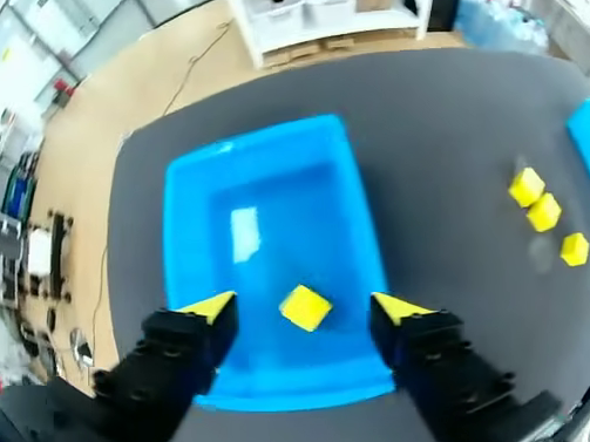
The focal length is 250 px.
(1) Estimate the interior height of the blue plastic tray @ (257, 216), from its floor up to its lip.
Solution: 6.9 cm
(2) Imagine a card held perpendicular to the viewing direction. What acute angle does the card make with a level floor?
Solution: 18 degrees
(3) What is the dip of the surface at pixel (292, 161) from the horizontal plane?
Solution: 86 degrees
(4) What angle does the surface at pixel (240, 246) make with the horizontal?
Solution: 0 degrees
